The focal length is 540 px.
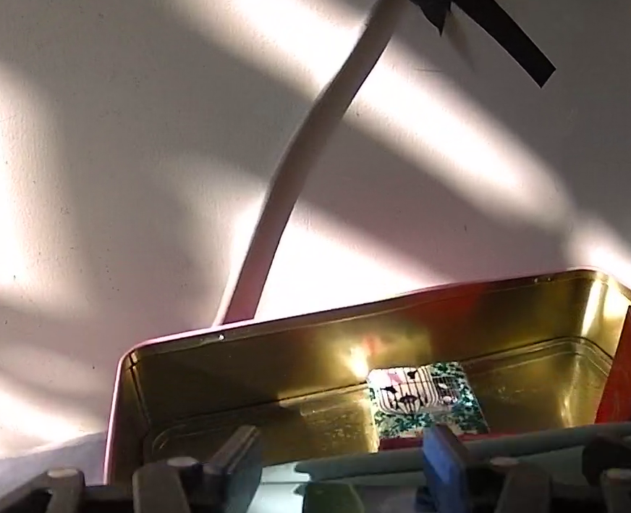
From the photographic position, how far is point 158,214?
0.272 meters

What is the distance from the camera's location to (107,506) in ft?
0.288

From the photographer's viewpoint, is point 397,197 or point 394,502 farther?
point 397,197

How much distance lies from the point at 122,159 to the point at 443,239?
0.205m

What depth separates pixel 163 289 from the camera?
29.0cm

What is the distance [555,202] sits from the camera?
1.213 feet

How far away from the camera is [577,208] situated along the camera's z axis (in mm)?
380

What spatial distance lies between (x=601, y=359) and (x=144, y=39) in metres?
0.341

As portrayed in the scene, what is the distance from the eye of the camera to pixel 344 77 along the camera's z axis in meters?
0.276

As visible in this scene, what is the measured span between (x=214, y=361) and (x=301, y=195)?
10.2cm

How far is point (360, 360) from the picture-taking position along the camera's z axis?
31.4 cm

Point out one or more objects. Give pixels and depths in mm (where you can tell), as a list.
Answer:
- teal pouch [535,449]
- white cable [324,137]
- tin [281,347]: 295 mm
- small patterned pack [426,398]: 287 mm

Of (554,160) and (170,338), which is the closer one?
(170,338)

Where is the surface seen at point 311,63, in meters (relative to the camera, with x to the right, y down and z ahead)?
(-0.003, -0.100, 0.267)

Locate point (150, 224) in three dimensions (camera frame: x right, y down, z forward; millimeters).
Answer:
(-85, -18, 272)

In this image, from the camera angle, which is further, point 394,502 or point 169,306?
point 169,306

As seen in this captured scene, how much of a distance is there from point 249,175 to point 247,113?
33mm

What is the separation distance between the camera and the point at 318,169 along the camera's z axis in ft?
0.964
